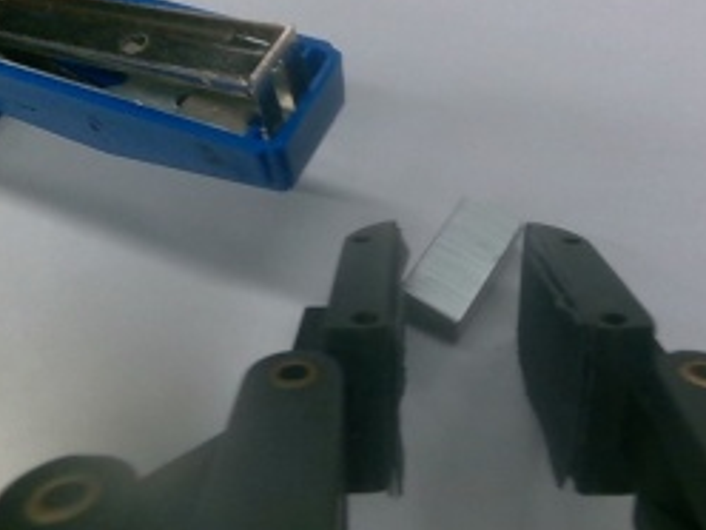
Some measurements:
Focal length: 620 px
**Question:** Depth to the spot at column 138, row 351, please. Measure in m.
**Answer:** 0.115 meters, roughly.

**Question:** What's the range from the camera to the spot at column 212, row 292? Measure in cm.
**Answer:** The spot at column 212, row 292 sits about 11.9 centimeters away.

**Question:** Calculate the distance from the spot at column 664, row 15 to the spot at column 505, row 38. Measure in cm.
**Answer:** Just about 4.3 centimeters.

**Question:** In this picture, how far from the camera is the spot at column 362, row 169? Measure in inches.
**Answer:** The camera is 5.2 inches from the spot at column 362, row 169.

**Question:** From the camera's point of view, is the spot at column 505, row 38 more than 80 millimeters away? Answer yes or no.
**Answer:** Yes.

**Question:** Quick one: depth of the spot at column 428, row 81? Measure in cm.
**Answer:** It's 14.3 centimeters away.

